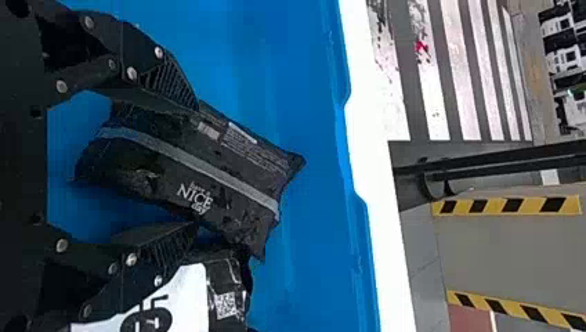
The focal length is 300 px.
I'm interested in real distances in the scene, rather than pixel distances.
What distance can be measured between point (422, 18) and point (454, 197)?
1515mm

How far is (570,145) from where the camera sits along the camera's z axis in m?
1.025

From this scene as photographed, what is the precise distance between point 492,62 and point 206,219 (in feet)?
15.384

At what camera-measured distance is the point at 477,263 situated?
6.562ft

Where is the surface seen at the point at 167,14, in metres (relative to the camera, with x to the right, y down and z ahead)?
(-0.097, -0.113, 0.223)

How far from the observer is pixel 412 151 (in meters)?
2.092

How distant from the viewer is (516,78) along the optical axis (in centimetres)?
467.0

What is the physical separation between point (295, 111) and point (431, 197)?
7.096 feet

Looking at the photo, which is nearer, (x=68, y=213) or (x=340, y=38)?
(x=68, y=213)

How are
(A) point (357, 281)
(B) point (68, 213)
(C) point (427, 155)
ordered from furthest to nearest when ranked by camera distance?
(C) point (427, 155) → (A) point (357, 281) → (B) point (68, 213)

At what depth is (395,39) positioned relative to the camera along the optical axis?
2.159m

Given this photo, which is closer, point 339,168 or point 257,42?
point 339,168

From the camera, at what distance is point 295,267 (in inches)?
10.34

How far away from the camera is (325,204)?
0.246 meters

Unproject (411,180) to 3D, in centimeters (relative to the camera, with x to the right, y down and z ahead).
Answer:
(78.0, 10.8, 205.0)

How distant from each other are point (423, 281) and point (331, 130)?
206.5cm

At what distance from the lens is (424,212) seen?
6.935 feet

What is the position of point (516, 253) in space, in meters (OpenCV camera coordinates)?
(1.352, 0.550, 1.834)

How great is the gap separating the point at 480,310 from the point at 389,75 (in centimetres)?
174.1

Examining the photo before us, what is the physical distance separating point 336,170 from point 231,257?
0.103m

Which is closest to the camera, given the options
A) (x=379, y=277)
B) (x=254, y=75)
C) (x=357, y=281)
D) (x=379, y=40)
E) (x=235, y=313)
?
(x=235, y=313)

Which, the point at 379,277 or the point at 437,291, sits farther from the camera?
the point at 437,291

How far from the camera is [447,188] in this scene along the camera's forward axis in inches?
93.26
